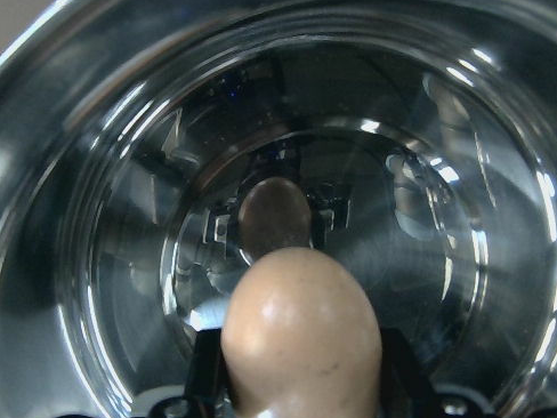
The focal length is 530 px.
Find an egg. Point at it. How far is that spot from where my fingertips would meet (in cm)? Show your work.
Where the fingertips would meet: at (298, 360), depth ≈ 16.0 cm
Egg: at (301, 339), depth ≈ 12.9 cm
Forward = object depth - fingertip depth = 12.9 - 16.0 = -3.1 cm
Right of the fingertips ≈ -0.1 cm
Down from the fingertips ≈ -1.6 cm
Distance = √(forward² + right² + down²) = √((-3.1)² + (-0.1)² + (-1.6)²) = 3.5 cm
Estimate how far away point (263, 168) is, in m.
0.21
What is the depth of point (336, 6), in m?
0.16
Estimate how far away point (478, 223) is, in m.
0.20
